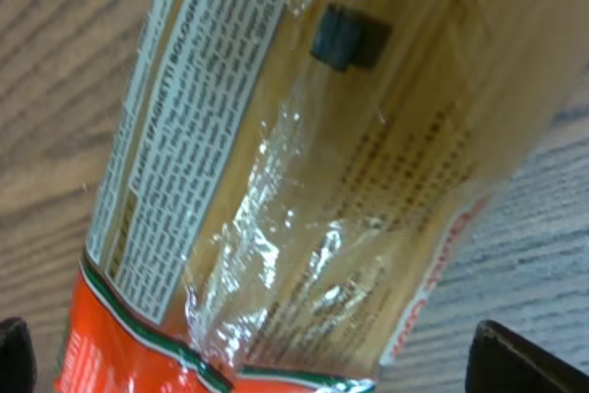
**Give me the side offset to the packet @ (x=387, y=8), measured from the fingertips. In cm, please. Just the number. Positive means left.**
-2.0

